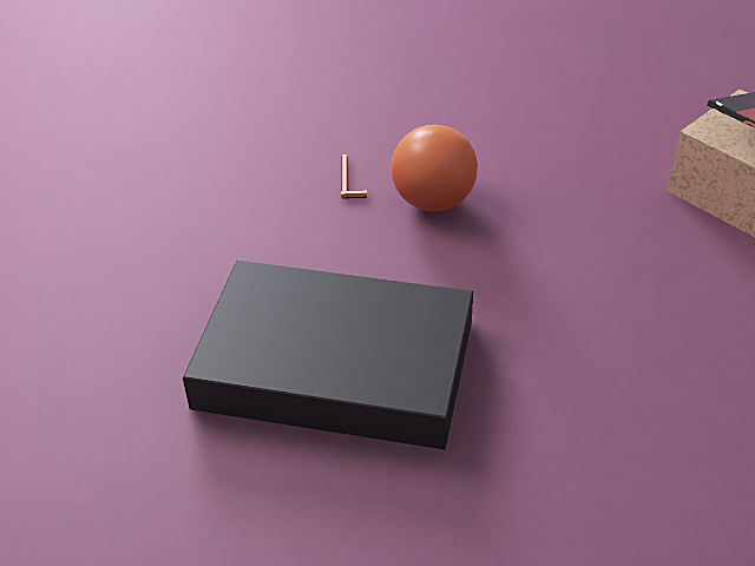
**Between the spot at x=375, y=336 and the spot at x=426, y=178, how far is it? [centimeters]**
Roughly 13.0 centimeters

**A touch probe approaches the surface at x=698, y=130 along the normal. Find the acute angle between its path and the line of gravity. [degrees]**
Roughly 0°

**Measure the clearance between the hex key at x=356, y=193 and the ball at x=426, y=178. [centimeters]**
Roughly 2.3 centimeters

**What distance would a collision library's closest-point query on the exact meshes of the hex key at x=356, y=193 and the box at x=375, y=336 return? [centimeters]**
Roughly 9.9 centimeters

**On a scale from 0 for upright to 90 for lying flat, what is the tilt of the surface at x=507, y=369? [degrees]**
Roughly 90°

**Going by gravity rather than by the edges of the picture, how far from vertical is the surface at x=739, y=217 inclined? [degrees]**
Roughly 0°

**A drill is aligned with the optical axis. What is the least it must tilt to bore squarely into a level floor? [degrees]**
Roughly 46°

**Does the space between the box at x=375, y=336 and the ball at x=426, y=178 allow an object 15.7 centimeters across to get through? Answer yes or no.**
No

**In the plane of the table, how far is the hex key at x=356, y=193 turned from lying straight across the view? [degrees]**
Roughly 88°

